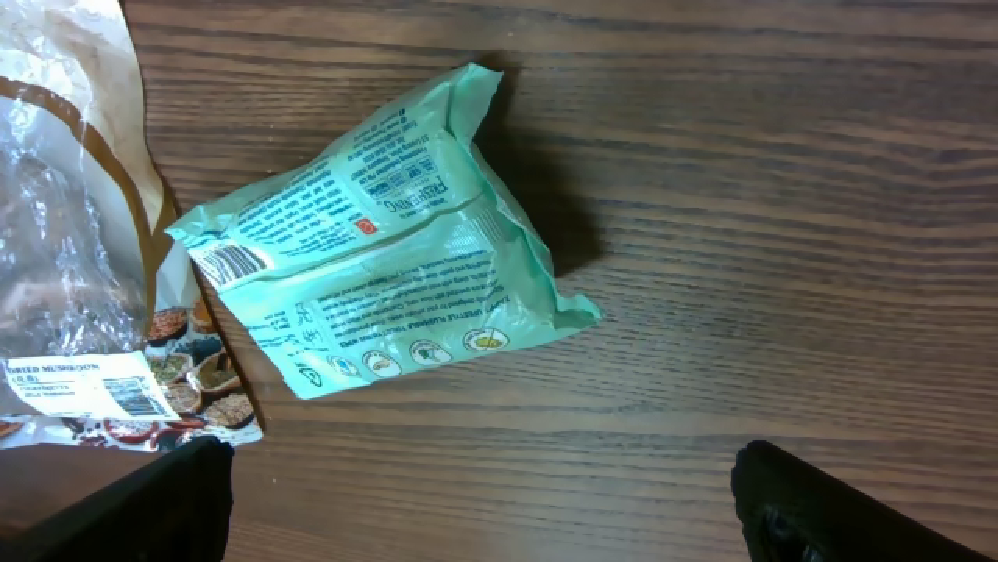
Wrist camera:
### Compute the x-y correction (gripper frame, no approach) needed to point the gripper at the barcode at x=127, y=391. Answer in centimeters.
13.9 left; 4.6 down

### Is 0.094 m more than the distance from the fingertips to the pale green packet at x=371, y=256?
yes

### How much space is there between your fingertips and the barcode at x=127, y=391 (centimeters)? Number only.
16.8

